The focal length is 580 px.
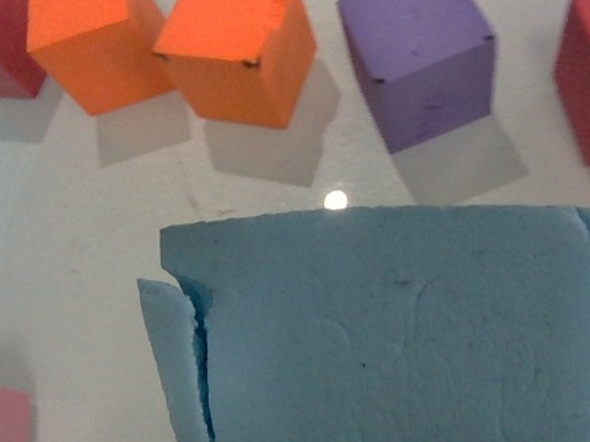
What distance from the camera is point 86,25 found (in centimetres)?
32.7

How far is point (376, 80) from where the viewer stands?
0.267 m

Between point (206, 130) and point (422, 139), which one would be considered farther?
point (206, 130)

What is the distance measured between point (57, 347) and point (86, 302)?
0.028 metres

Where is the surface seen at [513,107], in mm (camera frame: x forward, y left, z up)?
(314, -120, 63)

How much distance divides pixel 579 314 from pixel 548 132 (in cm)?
26.8

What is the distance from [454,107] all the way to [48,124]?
263mm

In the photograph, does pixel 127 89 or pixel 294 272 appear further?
pixel 127 89

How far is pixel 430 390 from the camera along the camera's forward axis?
2.58 inches

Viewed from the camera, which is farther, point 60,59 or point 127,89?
point 127,89

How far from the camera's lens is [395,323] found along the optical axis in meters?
0.067

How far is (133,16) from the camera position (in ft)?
1.080

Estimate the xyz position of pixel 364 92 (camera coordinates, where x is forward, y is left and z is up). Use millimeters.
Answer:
(318, -38, 70)

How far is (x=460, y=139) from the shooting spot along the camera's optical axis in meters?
0.314

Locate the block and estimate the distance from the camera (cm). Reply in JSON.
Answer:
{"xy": [449, 390], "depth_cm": 6.5}

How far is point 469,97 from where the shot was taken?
292 millimetres

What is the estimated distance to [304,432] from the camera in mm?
68
